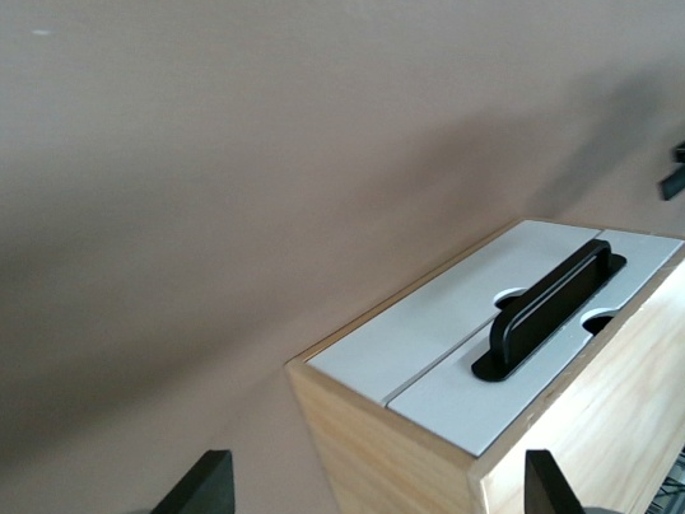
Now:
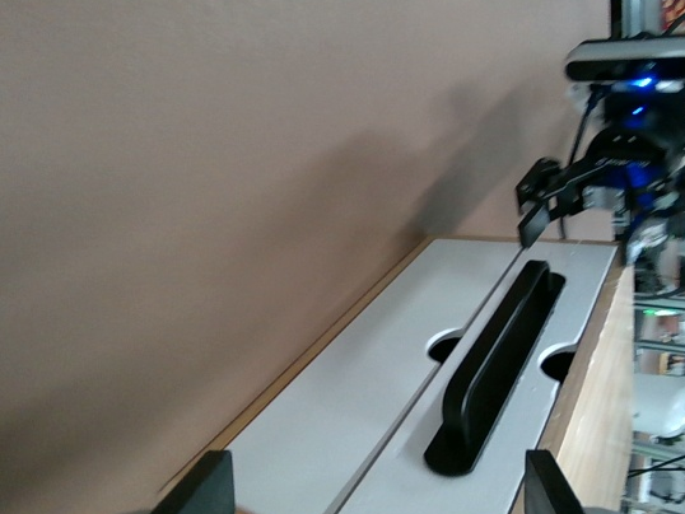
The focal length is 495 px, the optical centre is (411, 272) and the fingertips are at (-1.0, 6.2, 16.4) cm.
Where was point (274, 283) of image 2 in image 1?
[383, 231]
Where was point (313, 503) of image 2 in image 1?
[387, 384]
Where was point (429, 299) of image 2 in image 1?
[507, 265]
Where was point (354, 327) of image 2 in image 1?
[442, 278]
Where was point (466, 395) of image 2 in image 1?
[507, 329]
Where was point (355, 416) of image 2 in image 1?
[429, 337]
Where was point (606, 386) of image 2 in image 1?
[648, 354]
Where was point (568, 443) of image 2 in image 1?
[588, 377]
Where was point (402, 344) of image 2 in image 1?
[477, 294]
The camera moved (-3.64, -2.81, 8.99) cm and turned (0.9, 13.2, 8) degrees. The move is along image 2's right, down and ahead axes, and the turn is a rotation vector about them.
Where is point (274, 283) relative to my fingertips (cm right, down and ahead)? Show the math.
Match in image 1: (383, 231)
Lens distortion: small
Without the rotation = (383, 231) rotated by (-0.9, -13.2, -8) degrees = (260, 250)
Parallax in y = 250 − 283 = -33 px
Pixels from centre = 250 − 272 = -22 px
Depth = (focal length × move down − pixels from centre × move ahead) ÷ parallax = (495 × (-2.81) − (-22) × 8.99) ÷ (-33) = (-1390.95 − (-197.78)) ÷ (-33) = -1193.17 ÷ (-33) = 36.2 cm
Right of the camera = (x − centre x) × depth ÷ focal length = (274 − 411) × 36.2 ÷ 495 = -10.0 cm
Down from the camera = (y − centre y) × depth ÷ focal length = (283 − 272) × 36.2 ÷ 495 = 0.8 cm
From the fingertips = (right, down, depth) − fingertips = (-10.0, 0.8, 36.2) − (-1.0, 6.2, 16.4) = (-9.0, -5.4, 19.8) cm
Is that point where the fingertips would close? no
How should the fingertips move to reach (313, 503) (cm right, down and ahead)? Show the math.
Match in image 1: (387, 384)
Lens distortion: small
Without the rotation = (387, 384) rotated by (-0.9, -13.2, -8) degrees = (287, 407)
Parallax in y = 407 − 503 = -96 px
Pixels from centre = 407 − 272 = 135 px
Depth = (focal length × move down − pixels from centre × move ahead) ÷ parallax = (495 × (-2.81) − 135 × 8.99) ÷ (-96) = (-1390.95 − 1213.65) ÷ (-96) = -2604.6 ÷ (-96) = 27.1 cm
Right of the camera = (x − centre x) × depth ÷ focal length = (313 − 411) × 27.1 ÷ 495 = -5.4 cm
Down from the camera = (y − centre y) × depth ÷ focal length = (503 − 272) × 27.1 ÷ 495 = 12.6 cm
From the fingertips = (right, down, depth) − fingertips = (-5.4, 12.6, 27.1) − (-1.0, 6.2, 16.4) = (-4.4, 6.4, 10.7) cm
Is that point where the fingertips would close? no
